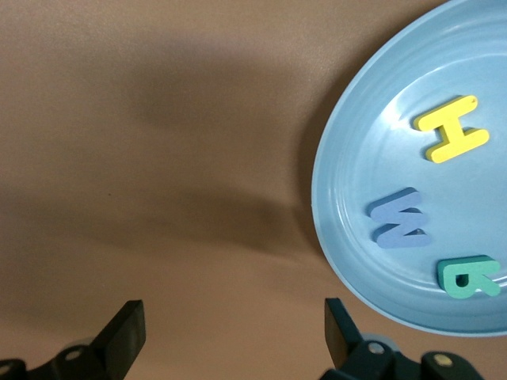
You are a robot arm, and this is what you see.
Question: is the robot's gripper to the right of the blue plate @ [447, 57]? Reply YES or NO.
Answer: NO

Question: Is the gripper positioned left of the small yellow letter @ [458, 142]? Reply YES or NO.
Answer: YES

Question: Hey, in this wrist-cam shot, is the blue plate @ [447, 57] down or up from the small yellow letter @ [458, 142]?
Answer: up

